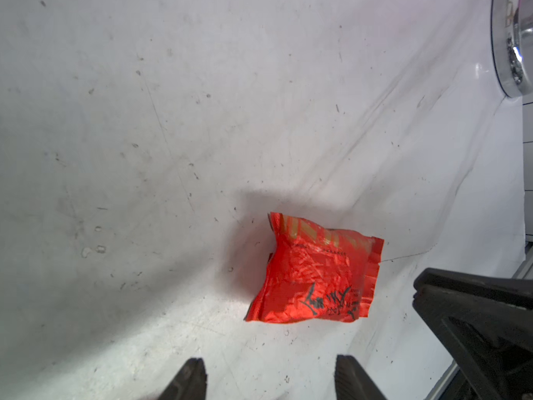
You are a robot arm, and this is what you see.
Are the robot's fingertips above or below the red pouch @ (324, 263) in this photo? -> below
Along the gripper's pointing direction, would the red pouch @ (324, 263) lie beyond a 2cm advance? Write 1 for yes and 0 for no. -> 1
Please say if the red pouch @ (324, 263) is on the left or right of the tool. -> right
